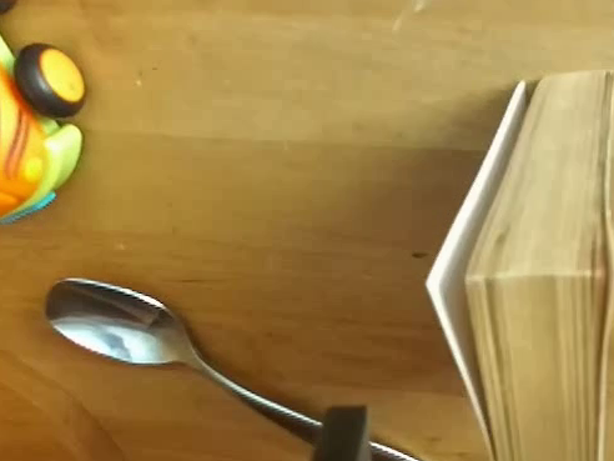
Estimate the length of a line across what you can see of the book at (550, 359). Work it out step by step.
True size ~ 3.3 cm
Opposite edges: (454, 359), (607, 359)
Apparent size = 607 - 454 = 153 px
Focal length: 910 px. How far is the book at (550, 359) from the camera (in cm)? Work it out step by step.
Distance from the camera = focal length * true size / apparent size = 910 * 3.3 / 153 = 19.6 cm
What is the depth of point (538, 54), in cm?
33.6
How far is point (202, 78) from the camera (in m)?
0.365
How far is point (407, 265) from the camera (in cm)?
38.7
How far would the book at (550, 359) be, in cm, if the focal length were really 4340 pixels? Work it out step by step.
Distance from the camera = focal length * true size / apparent size = 4340 * 3.3 / 153 = 93.6 cm
